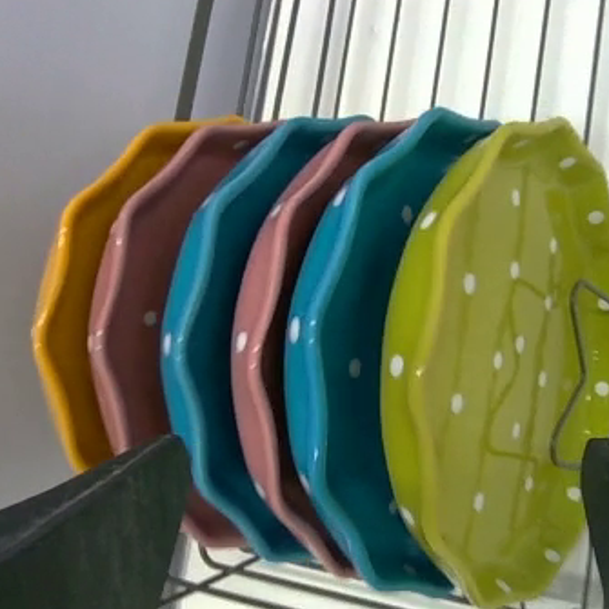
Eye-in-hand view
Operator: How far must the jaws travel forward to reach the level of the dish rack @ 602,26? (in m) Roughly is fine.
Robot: 0.33 meters
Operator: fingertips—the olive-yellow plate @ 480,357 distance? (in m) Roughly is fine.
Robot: 0.12 meters
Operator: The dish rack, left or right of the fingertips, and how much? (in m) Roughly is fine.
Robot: right: 0.11 meters
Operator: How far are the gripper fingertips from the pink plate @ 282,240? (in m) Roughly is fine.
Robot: 0.11 meters
